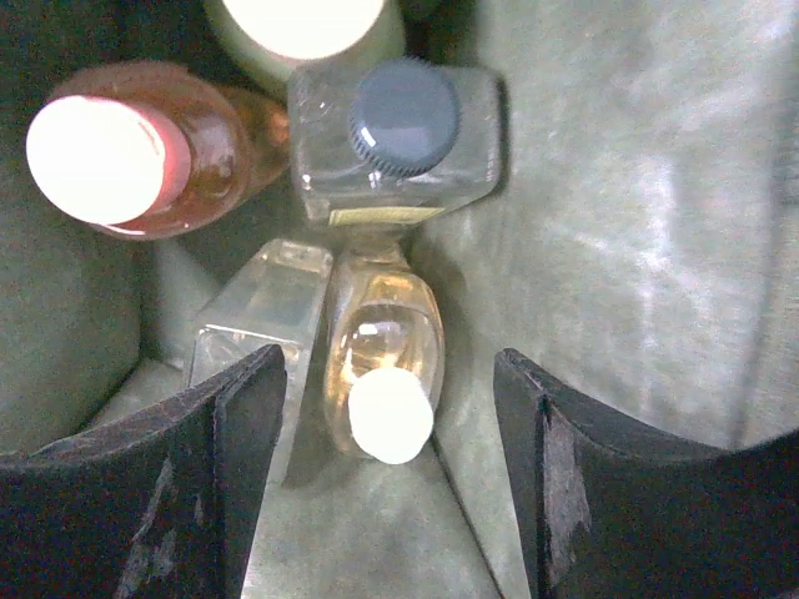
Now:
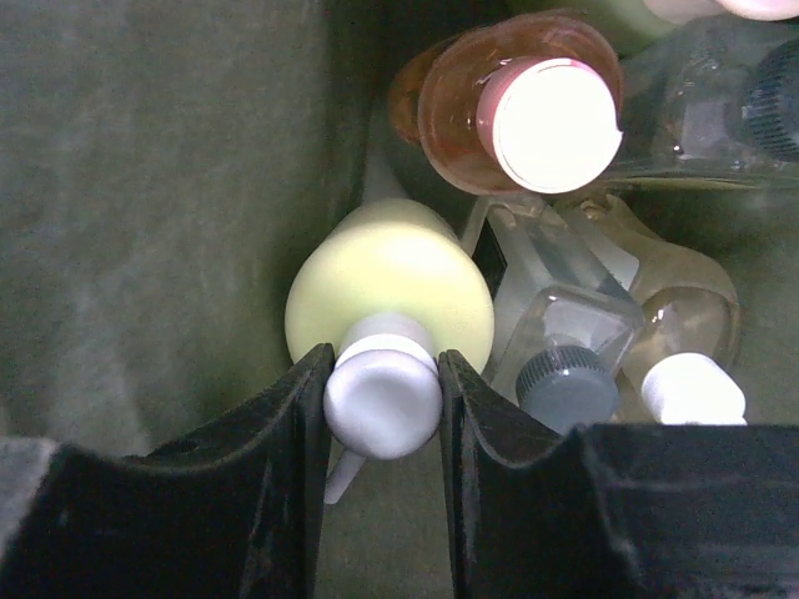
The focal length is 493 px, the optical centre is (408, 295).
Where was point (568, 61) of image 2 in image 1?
[81, 101]
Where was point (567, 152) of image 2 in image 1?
[107, 186]
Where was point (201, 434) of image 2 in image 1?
on the gripper
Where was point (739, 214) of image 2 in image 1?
[459, 237]
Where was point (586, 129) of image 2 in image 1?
[119, 162]
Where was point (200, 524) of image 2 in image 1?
on the gripper
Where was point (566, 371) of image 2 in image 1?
hidden
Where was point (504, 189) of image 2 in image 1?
[149, 233]
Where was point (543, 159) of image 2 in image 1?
[85, 194]
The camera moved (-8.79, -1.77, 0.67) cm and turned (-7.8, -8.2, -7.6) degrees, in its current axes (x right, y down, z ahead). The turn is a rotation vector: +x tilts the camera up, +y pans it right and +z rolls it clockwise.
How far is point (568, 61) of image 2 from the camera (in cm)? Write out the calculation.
In image 1: (81, 101)
Lens distortion: small
With the camera's turn undone = (81, 101) rotated by (7.8, 8.2, 7.6) degrees = (188, 0)
Parallax in x = 188 - 568 = -380 px
Pixels from centre = 188 - 408 = -220 px
Depth = (focal length × move right - pixels from centre × move ahead) / parallax = (493 × (-8.79) - (-220) × 0.67) / (-380) = (-4333.47 - (-147.4)) / (-380) = -4186.07 / (-380) = 11.0 cm
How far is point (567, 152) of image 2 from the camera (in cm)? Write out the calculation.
In image 1: (107, 186)
Lens distortion: small
With the camera's turn undone = (107, 186) rotated by (7.8, 8.2, 7.6) degrees = (206, 90)
Parallax in x = 206 - 567 = -361 px
Pixels from centre = 206 - 408 = -202 px
Depth = (focal length × move right - pixels from centre × move ahead) / parallax = (493 × (-8.79) - (-202) × 0.67) / (-361) = (-4333.47 - (-135.34)) / (-361) = -4198.13 / (-361) = 11.6 cm
